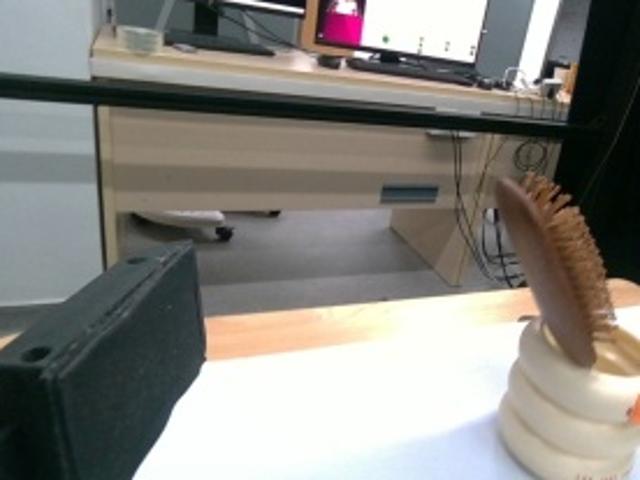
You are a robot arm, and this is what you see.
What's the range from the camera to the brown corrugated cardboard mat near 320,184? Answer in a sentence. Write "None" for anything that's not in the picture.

None

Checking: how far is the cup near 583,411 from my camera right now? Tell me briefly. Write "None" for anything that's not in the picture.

About 1.0 ft.

